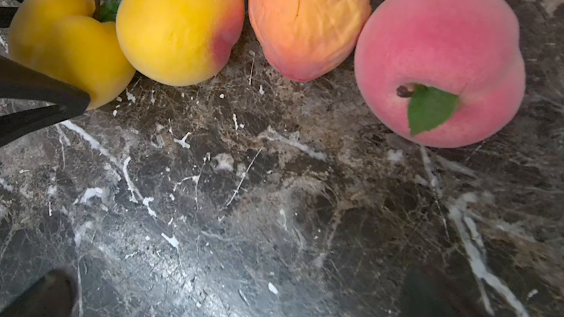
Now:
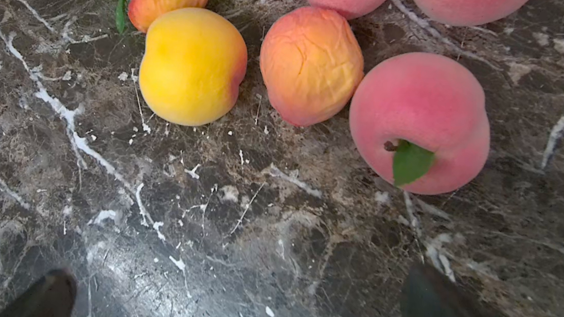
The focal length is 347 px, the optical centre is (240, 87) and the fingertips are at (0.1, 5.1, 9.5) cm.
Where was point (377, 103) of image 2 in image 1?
[388, 41]
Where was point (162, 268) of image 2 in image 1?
[155, 246]
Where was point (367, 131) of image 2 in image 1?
[376, 77]
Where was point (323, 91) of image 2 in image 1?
[327, 32]
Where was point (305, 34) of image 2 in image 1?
out of view
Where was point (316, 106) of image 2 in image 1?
[321, 52]
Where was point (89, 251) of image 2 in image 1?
[77, 232]
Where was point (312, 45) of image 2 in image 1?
out of view
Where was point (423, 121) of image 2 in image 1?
[444, 57]
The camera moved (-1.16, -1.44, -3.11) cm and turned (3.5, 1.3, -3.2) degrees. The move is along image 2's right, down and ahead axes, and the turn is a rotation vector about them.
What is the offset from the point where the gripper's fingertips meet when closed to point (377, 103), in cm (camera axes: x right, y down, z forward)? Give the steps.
In image 1: (388, 41)
Lens distortion: small, but non-square pixels can throw off triangulation
Estimated depth: about 19.6 cm
Right of the camera = (x - centre x) * depth / focal length = (377 - 240) * 19.6 / 347 = 7.7 cm
Down from the camera = (y - centre y) * depth / focal length = (103 - 87) * 19.6 / 347 = 0.9 cm
Offset = (right, down, depth) - fingertips = (7.7, 0.9, 19.6) - (0.1, 5.1, 9.5) = (7.6, -4.2, 10.1) cm
If I closed now, would that point be between the fingertips? no
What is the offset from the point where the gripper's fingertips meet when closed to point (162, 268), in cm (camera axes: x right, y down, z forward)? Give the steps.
In image 1: (155, 246)
Lens distortion: small
Without the rotation = (155, 246) rotated by (-3.5, -1.3, 3.2) degrees = (134, 268)
Parallax in x = 134 - 162 = -28 px
Pixels from centre = 134 - 240 = -106 px
Depth = (focal length * move right - pixels from centre * move ahead) / parallax = (347 * (-1.16) - (-106) * (-3.11)) / (-28) = (-402.52 - 329.66) / (-28) = -732.18 / (-28) = 26.1 cm
Right of the camera: about -5.9 cm
Down from the camera: about 12.8 cm
Offset = (right, down, depth) - fingertips = (-5.9, 12.8, 26.1) - (0.1, 5.1, 9.5) = (-6.0, 7.7, 16.6) cm
If I closed now, would that point be between the fingertips? no
